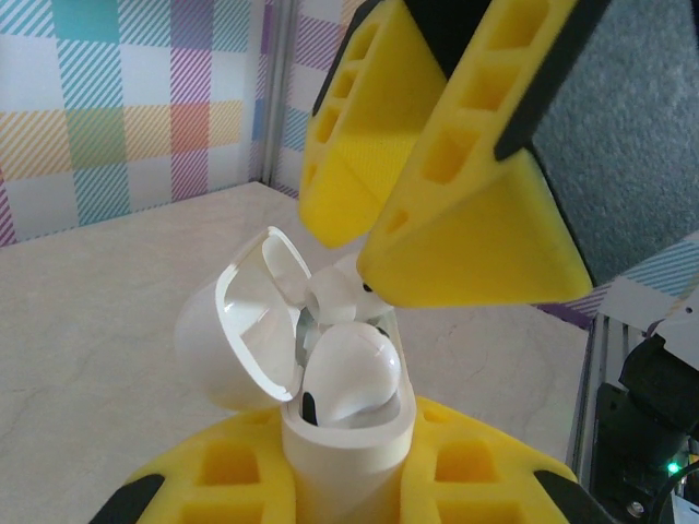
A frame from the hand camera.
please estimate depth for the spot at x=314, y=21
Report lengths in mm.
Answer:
approx. 833 millimeters
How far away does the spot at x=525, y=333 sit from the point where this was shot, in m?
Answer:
approx. 0.635 meters
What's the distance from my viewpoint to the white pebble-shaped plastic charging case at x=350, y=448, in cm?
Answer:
approx. 5.6 centimeters
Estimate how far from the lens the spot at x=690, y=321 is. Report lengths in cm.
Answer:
approx. 36.9 centimeters
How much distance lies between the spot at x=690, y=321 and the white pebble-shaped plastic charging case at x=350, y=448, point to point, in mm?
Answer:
approx. 436 millimeters
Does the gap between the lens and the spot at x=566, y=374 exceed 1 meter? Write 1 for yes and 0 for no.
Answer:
0
